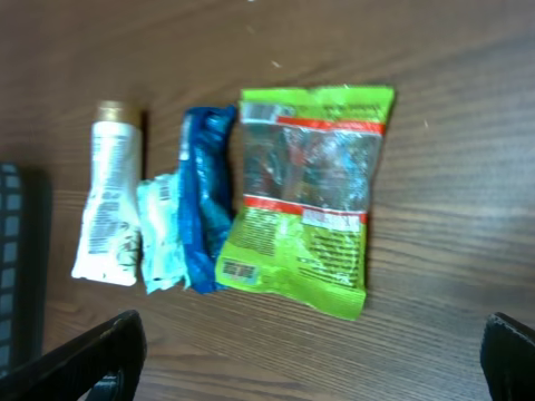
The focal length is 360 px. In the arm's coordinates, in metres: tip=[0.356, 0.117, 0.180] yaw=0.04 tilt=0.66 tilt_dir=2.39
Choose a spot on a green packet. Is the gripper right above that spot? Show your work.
Green packet: pixel (293, 251)
Spot straight below the gripper: (439, 252)
Error right in the image ≈ -0.107 m
Error up in the image ≈ -0.002 m
Image right, in the arm's axes = (cos(yaw), sin(yaw)) = (cos(0.04), sin(0.04)) = (0.999, 0.040)
Image up, in the arm's axes = (-sin(yaw), cos(yaw)) = (-0.040, 0.999)
Move = error right * image right + error up * image up = -0.107 * (0.999, 0.040) + (-0.002) * (-0.040, 0.999) = (-0.107, -0.006) m
Target = tip + move = (0.356, 0.117) + (-0.107, -0.006) = (0.249, 0.111) m
Length of the move = sqrt((-0.107)^2 + (-0.006)^2) = 0.107 m
Lined up (within 0.02 m)? 0.107 >= 0.02, so no
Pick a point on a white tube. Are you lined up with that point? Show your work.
White tube: pixel (109, 240)
Spot straight below the gripper: (439, 252)
Error right in the image ≈ -0.353 m
Error up in the image ≈ -0.005 m (as if seen from straight overhead; perspective puts the point's pixel above the landing spot)
Image right, in the arm's axes = (cos(yaw), sin(yaw)) = (cos(0.04), sin(0.04)) = (0.999, 0.040)
Image up, in the arm's axes = (-sin(yaw), cos(yaw)) = (-0.040, 0.999)
Move = error right * image right + error up * image up = -0.353 * (0.999, 0.040) + (-0.005) * (-0.040, 0.999) = (-0.352, -0.019) m
Target = tip + move = (0.356, 0.117) + (-0.352, -0.019) = (0.004, 0.098) m
Length of the move = sqrt((-0.352)^2 + (-0.019)^2) = 0.353 m
Lined up (within 0.02 m)? 0.353 >= 0.02, so no
